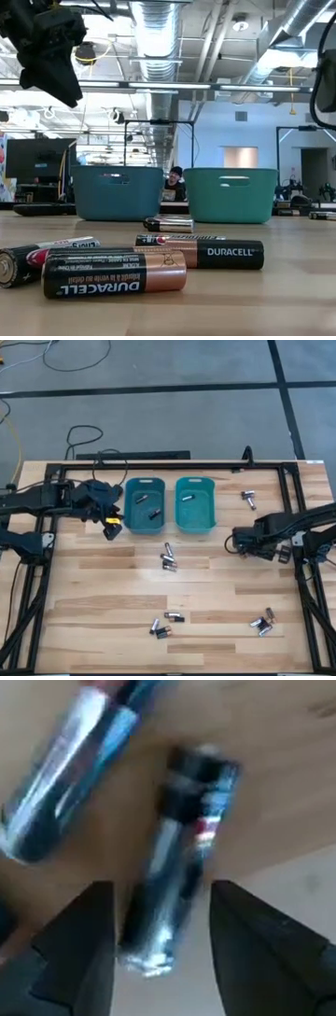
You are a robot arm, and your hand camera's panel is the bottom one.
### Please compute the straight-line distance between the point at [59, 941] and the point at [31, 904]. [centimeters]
4.2

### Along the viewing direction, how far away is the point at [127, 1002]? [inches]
5.0

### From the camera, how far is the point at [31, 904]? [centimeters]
11.3

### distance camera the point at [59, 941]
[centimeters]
7.4

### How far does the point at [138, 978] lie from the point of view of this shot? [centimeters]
12.5

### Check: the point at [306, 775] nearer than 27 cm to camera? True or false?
True.

